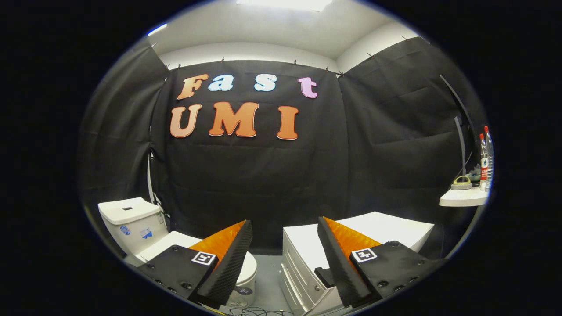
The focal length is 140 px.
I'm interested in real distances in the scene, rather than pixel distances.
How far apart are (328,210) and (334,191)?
0.233 metres

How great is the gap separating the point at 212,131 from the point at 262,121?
0.441m

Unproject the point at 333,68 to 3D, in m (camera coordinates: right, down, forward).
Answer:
(0.621, -1.338, 1.345)

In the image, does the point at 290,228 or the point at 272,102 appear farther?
the point at 272,102

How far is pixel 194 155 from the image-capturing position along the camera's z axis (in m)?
1.054

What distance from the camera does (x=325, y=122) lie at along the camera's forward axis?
1239 millimetres

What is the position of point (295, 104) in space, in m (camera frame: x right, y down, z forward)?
(0.096, -0.583, 1.189)

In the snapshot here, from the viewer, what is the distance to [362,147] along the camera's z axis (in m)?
1.108

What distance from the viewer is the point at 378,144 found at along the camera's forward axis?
94.2cm

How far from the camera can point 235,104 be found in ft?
3.598

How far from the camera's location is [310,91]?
1211 millimetres

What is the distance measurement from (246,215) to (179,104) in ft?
4.598

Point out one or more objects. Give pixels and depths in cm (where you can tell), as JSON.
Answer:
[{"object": "grey floor", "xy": [268, 281]}, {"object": "cistern", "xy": [132, 224]}, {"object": "white shelf", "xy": [463, 198]}, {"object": "white cabinet", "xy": [307, 259], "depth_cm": 32.3}, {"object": "white toilet", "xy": [144, 241]}]

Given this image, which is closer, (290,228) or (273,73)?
(290,228)

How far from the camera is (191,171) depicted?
1.059 metres

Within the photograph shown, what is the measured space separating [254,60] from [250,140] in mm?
1059

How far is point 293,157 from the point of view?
118.3cm
